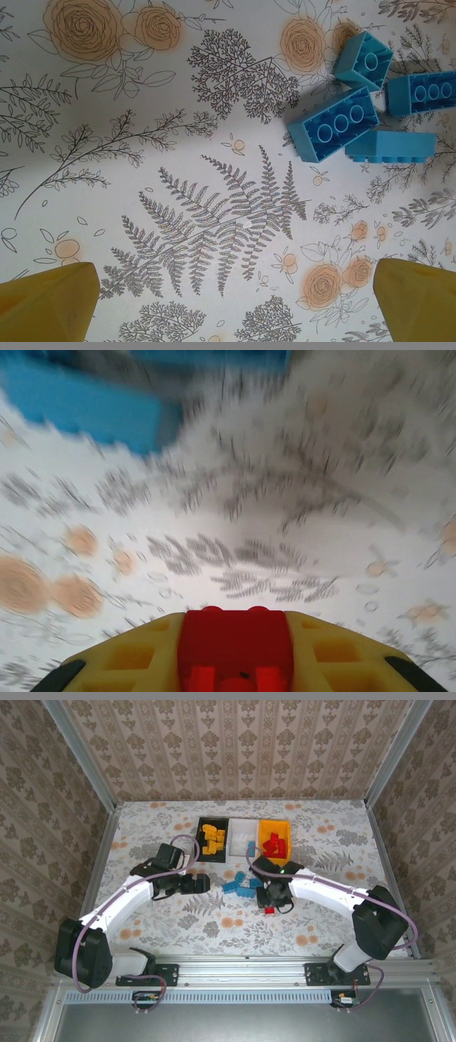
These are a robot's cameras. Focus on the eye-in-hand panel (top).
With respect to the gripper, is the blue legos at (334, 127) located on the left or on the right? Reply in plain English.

Horizontally, the blue legos at (334, 127) is offset from the gripper to the right.

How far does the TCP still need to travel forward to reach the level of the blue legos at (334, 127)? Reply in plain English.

In the pointing direction, the distance still to close between the jaws and the blue legos at (334, 127) is 4.8 inches.

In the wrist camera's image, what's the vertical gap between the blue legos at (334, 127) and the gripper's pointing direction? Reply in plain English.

From the hand camera's perspective, the blue legos at (334, 127) is offset from the gripper centerline by 0.6 inches up.

